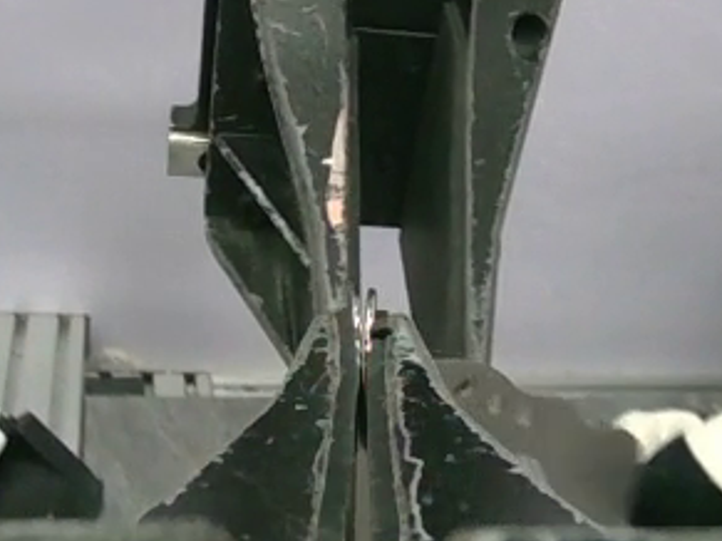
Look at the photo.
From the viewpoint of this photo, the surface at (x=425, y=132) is 22.6 cm away.
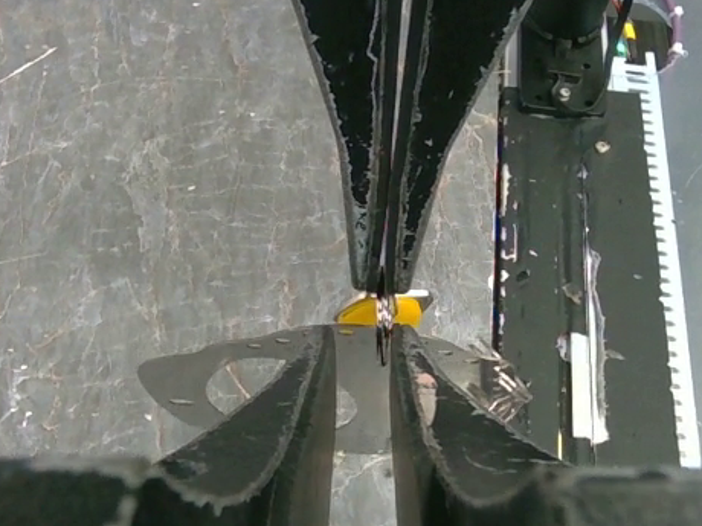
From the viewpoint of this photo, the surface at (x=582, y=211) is 48.0 cm away.
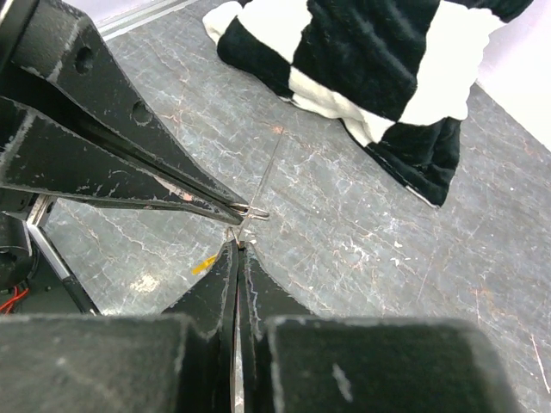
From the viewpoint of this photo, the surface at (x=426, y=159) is 55.7 cm away.
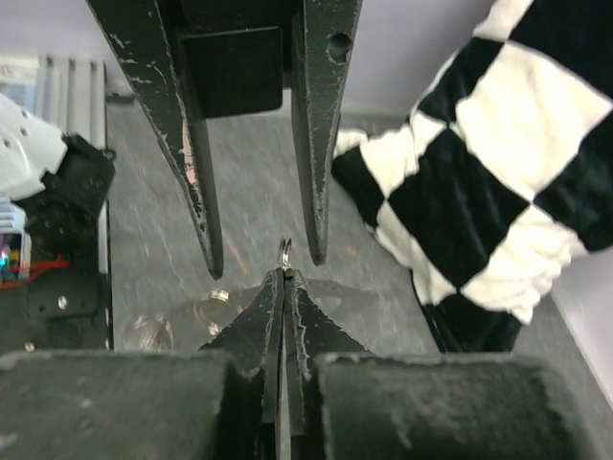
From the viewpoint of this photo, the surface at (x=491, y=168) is 52.6 cm away.
